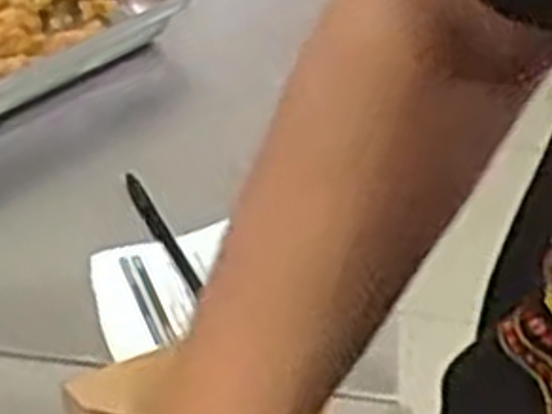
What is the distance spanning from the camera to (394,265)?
1.527 feet

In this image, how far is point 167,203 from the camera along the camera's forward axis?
0.89m

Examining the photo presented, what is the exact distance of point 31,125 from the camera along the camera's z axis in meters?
0.83

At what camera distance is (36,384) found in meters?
0.67

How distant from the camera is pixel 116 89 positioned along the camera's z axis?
0.88 meters

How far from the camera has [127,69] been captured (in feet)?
2.88

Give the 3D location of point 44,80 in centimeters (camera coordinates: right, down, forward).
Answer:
(-14.7, -8.0, 79.5)

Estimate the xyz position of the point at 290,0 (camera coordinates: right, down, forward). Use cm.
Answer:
(1.2, -17.5, 107.0)

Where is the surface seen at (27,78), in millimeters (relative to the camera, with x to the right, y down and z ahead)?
(-155, -80, 780)

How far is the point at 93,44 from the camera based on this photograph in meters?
0.81

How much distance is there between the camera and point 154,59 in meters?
0.89

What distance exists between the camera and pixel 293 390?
0.47 m
